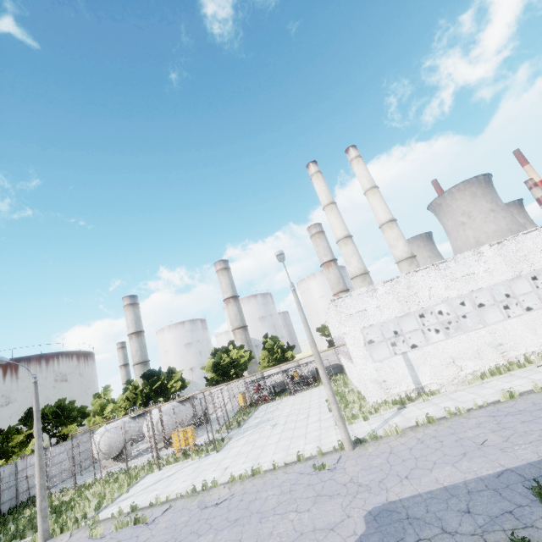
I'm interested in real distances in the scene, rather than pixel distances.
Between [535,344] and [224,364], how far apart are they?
38.8 meters

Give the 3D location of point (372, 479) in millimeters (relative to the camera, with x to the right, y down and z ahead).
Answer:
(3845, 7932, 10297)

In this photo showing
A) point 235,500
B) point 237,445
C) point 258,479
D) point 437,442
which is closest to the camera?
point 437,442

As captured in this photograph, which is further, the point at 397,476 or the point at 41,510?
the point at 41,510

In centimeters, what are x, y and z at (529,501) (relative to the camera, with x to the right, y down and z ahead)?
(667, 595, 698)

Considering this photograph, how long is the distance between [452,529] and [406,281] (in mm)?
15455

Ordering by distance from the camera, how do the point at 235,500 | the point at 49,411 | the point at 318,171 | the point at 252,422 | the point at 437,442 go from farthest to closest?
the point at 318,171
the point at 49,411
the point at 252,422
the point at 235,500
the point at 437,442

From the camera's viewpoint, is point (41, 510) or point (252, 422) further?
point (252, 422)

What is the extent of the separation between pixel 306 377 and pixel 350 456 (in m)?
26.4

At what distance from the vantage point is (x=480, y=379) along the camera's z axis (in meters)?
17.2

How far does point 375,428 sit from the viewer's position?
14992 millimetres

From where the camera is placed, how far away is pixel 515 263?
19219 mm

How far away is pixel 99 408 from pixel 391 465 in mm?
43856

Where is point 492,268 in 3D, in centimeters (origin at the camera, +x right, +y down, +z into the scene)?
(1585, -15, 1939)

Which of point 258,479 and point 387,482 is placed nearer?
point 387,482

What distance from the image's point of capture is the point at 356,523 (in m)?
8.27

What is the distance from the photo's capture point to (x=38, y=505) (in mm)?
15172

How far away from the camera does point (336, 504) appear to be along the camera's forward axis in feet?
31.3

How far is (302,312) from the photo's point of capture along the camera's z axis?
15.4 meters

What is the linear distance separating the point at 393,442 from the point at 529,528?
6787 mm

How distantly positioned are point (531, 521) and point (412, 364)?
12.9 metres

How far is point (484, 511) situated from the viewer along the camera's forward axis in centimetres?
716

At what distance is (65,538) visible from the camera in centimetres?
1423
